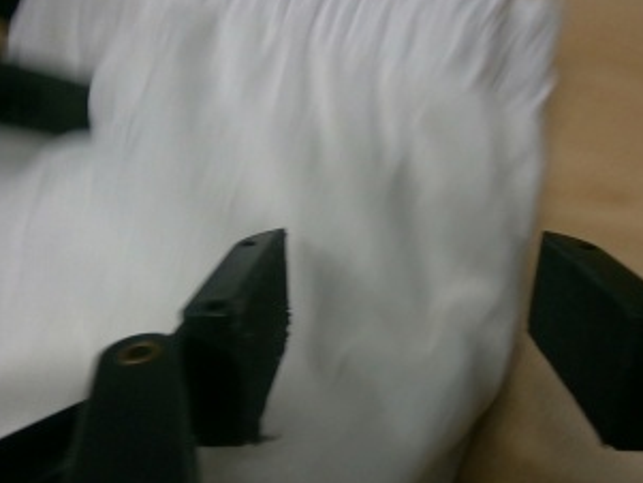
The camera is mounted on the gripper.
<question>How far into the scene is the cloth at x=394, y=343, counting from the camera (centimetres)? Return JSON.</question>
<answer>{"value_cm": 10}</answer>
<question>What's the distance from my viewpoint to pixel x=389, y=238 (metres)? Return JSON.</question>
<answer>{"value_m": 0.12}</answer>
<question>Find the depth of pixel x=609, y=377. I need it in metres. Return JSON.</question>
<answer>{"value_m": 0.07}</answer>
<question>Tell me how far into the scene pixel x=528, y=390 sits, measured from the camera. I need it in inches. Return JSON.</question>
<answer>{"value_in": 4}</answer>
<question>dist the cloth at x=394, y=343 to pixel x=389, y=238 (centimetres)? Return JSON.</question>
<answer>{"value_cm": 3}</answer>
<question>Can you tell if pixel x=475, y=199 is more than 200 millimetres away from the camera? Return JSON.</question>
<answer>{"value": false}</answer>
